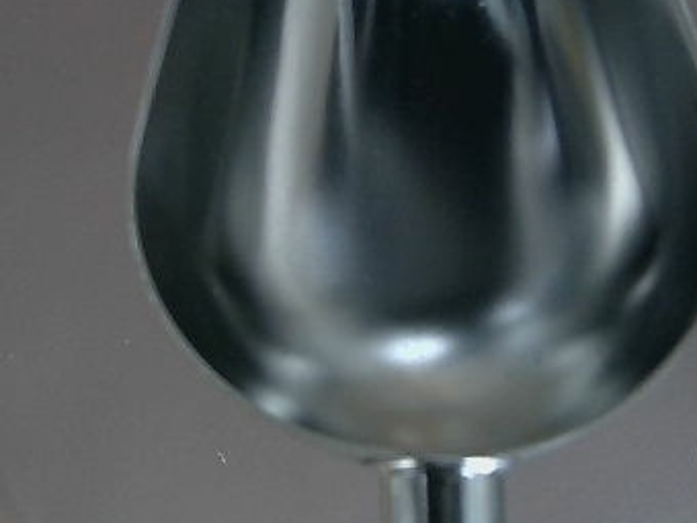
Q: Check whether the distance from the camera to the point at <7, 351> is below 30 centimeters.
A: No
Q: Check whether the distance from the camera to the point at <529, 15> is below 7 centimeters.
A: No
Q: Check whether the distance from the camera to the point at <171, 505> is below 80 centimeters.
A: Yes
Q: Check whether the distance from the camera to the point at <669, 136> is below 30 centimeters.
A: Yes
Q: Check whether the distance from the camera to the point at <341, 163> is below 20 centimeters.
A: Yes
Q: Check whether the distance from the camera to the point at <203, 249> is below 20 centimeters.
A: Yes
